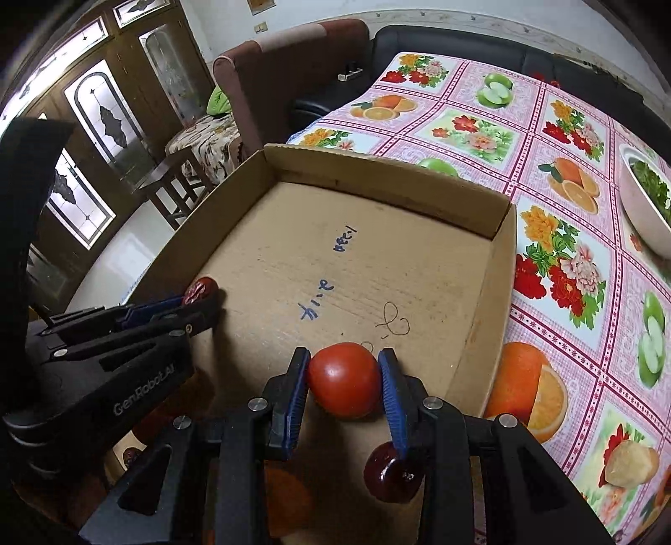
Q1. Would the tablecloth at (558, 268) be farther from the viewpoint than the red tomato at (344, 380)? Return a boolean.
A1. true

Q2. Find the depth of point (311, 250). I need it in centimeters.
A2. 17.1

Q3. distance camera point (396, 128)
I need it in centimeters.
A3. 23.8

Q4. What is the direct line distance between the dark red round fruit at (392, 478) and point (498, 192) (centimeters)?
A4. 16.0

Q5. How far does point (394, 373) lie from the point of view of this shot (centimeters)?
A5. 9.4

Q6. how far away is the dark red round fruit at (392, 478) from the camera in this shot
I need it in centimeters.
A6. 8.1

